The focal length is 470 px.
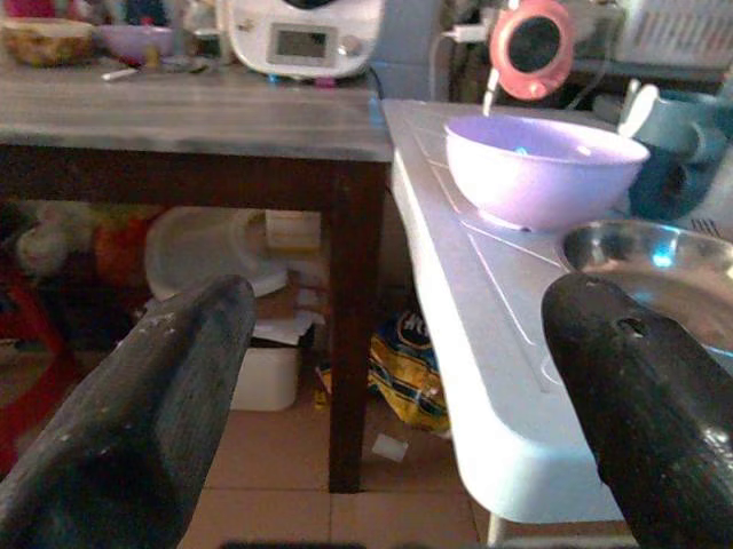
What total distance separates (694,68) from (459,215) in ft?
2.243

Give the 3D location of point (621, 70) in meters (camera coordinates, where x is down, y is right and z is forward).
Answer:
(-0.337, 0.413, 0.764)

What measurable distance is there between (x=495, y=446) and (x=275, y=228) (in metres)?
0.939

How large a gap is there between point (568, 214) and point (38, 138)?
53.3cm

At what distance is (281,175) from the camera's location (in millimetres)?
547

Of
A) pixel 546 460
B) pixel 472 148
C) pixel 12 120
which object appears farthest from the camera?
pixel 12 120

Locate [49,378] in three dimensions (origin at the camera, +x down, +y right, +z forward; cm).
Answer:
(20.7, -63.8, 91.7)

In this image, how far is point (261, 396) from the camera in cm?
99.3

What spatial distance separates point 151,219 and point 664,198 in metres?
1.072

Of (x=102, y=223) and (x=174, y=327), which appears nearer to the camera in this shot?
(x=174, y=327)

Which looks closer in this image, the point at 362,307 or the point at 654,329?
the point at 654,329

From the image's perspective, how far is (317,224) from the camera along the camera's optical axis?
1.065m

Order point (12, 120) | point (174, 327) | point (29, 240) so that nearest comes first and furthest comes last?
point (174, 327) < point (12, 120) < point (29, 240)

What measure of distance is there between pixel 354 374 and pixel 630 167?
53.4 cm

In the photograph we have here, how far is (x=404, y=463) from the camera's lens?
951 mm

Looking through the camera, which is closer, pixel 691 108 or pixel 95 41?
pixel 691 108

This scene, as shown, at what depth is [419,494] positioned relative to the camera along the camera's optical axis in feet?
2.951

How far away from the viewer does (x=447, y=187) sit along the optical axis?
0.415 metres

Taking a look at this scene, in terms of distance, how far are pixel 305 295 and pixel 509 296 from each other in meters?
0.769

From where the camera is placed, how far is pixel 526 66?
73.7cm

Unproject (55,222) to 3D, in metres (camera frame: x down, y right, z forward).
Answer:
(-0.119, -0.729, 1.067)

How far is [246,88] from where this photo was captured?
0.756 meters

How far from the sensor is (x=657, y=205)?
35.6 cm
